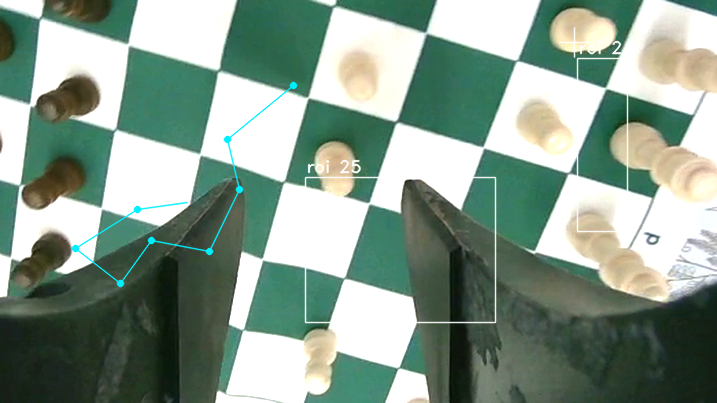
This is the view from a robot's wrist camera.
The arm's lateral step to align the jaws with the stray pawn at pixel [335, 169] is 0.2 inches right.
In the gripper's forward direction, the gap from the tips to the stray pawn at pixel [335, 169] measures 1.4 inches.
